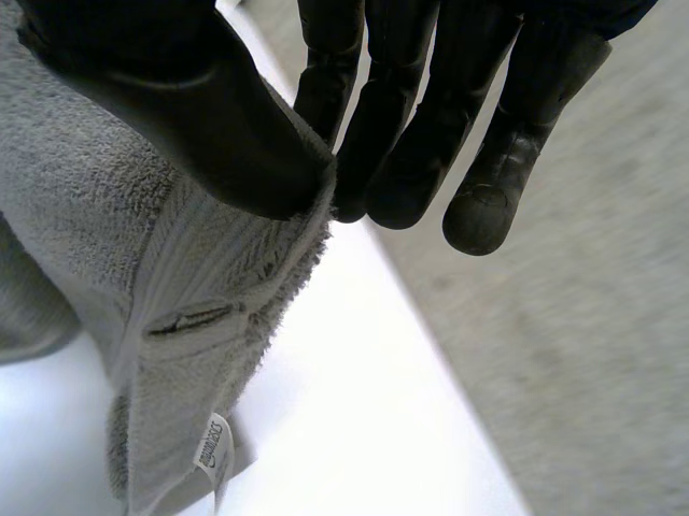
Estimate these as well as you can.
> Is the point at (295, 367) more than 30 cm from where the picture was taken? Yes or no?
yes
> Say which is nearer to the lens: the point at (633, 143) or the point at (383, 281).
the point at (633, 143)
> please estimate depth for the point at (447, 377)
73.6 cm
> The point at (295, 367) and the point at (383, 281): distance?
26.9 cm
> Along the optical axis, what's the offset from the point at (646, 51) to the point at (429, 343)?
19.0 cm
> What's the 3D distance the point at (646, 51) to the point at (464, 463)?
64.2 cm
